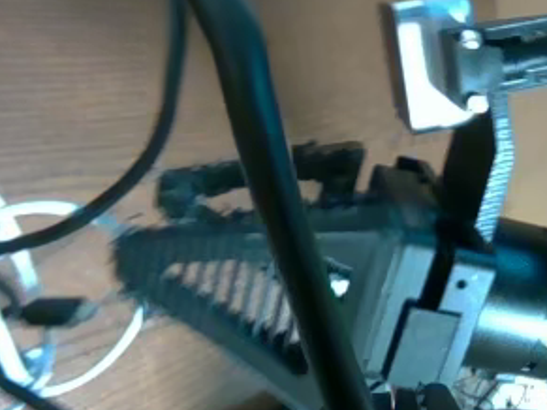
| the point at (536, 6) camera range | 78.7 cm |
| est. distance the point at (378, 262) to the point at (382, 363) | 3.0 cm |
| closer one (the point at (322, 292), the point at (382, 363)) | the point at (322, 292) |
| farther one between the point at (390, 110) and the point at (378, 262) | the point at (390, 110) |
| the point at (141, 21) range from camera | 45.2 cm |
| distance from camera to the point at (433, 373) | 17.1 cm |
